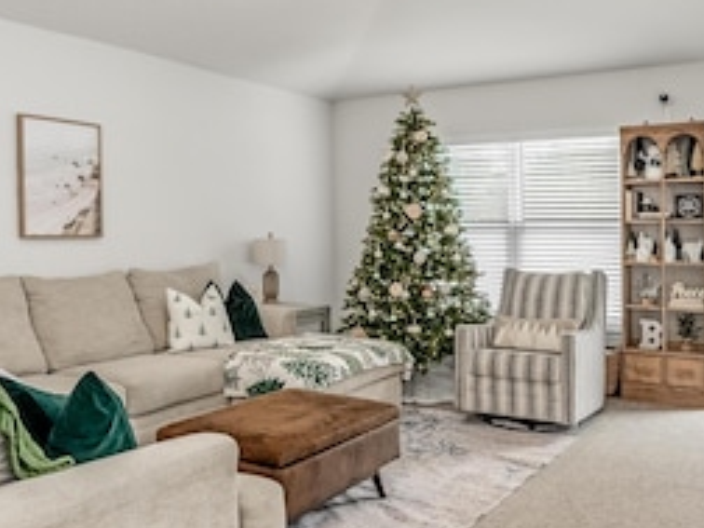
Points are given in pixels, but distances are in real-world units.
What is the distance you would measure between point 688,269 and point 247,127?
12.2ft

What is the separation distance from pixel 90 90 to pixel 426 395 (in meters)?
3.36

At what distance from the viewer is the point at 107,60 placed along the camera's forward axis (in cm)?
549

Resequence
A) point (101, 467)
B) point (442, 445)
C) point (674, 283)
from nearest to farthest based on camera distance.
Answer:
1. point (101, 467)
2. point (442, 445)
3. point (674, 283)

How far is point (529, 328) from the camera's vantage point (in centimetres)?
538

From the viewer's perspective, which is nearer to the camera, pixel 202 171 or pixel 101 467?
pixel 101 467

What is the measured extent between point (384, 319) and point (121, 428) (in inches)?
161

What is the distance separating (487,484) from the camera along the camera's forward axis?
4.07 metres

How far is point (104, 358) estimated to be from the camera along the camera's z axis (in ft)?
16.1

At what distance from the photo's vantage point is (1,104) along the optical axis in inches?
191

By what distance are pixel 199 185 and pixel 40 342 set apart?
195cm

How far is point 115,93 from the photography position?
5543 mm

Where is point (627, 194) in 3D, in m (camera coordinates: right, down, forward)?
(2.14, -0.54, 5.94)

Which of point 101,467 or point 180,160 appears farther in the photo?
point 180,160

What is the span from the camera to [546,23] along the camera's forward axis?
529 cm

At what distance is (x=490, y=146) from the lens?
6867 millimetres

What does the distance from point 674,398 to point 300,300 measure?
130 inches

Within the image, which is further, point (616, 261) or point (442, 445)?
point (616, 261)

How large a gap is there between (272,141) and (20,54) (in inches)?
93.6

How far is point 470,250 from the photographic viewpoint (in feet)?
21.9

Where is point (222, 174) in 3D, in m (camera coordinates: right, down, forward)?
(-1.03, -0.73, 6.38)

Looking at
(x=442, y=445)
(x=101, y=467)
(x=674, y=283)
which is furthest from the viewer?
(x=674, y=283)

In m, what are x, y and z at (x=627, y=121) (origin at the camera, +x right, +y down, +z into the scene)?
(2.21, -1.14, 6.14)
